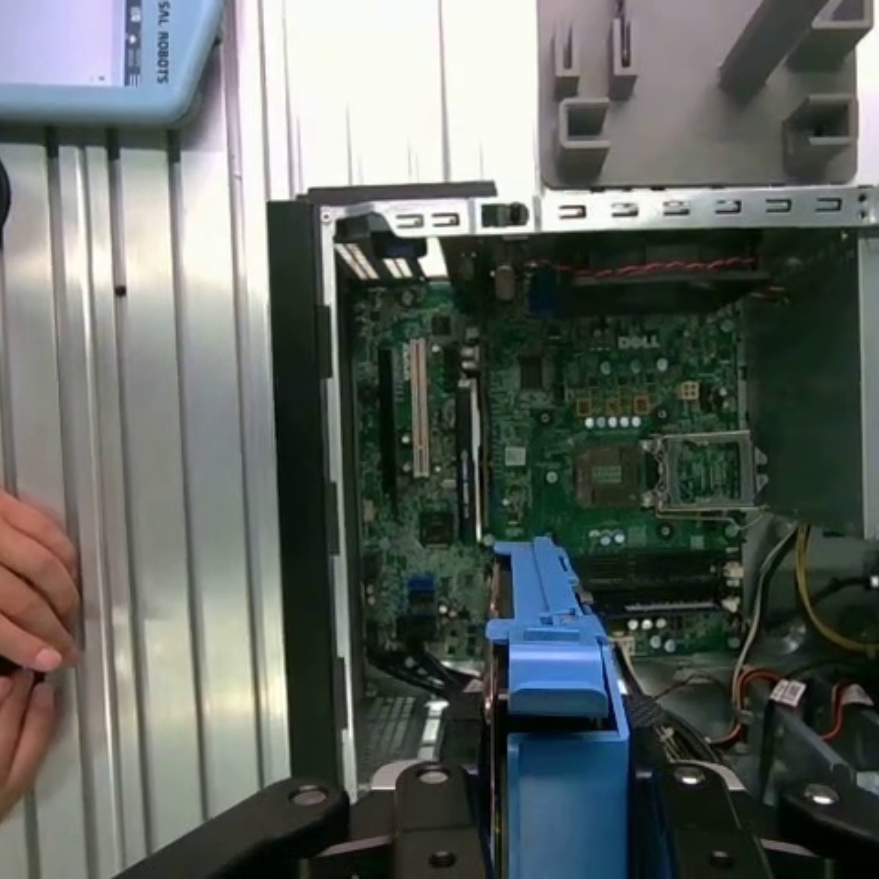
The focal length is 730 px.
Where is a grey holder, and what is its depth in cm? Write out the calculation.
Location: (665, 92)
Opposite edges: (542, 94), (854, 94)
Apparent size = 854 - 542 = 312 px
Physical size ≈ 19.0 cm
Depth = focal length × physical size / apparent size = 730 × 19.0 / 312 = 44.5 cm
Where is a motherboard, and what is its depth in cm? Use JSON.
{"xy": [511, 422], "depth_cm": 46.6}
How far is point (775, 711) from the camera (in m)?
0.406
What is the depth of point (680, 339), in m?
0.464
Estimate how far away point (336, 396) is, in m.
0.311
